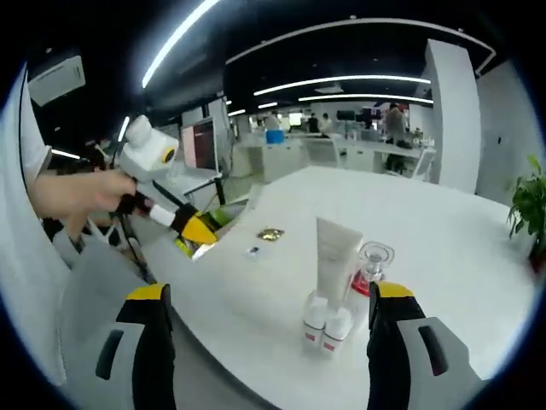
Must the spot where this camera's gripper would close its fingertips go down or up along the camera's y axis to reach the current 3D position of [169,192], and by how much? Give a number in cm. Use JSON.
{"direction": "up", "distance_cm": 7.6}

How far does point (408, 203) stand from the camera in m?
0.581

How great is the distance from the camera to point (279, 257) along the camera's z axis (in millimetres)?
431

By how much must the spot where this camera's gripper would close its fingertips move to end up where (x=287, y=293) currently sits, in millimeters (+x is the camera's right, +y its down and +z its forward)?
(23, 116, 197)

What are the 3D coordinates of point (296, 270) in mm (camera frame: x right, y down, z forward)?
(59, 143, 382)

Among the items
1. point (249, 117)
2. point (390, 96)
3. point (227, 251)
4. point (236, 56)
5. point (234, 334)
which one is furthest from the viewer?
point (249, 117)

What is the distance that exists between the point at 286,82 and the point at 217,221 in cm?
497.7

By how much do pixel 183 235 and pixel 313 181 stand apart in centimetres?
82.5

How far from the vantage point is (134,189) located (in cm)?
19.3

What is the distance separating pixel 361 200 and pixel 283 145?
2.325 meters

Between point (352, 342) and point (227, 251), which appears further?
point (227, 251)

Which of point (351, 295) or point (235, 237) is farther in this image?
point (235, 237)

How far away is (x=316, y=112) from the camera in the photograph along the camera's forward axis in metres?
4.620

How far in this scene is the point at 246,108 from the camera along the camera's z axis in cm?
463.2

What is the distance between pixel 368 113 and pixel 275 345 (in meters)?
5.177

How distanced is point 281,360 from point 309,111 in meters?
5.414

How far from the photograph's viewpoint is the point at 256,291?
338 mm

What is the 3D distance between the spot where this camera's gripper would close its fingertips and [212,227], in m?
0.145

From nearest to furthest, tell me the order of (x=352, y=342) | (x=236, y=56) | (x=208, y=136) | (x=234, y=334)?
(x=352, y=342), (x=234, y=334), (x=208, y=136), (x=236, y=56)

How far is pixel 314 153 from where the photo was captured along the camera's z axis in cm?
220.6

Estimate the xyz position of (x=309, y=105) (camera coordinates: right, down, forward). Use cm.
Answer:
(113.3, -288.4, 454.2)

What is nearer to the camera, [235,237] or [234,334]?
[234,334]

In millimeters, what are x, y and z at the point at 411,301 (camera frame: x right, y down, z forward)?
(73, 50, 62)

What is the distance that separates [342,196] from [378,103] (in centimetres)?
466.6

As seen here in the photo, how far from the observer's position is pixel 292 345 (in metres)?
0.219

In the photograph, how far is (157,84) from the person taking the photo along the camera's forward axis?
72.7 centimetres

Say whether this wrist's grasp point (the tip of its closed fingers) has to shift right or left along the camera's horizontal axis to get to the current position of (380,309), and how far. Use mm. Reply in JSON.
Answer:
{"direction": "right", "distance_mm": 44}
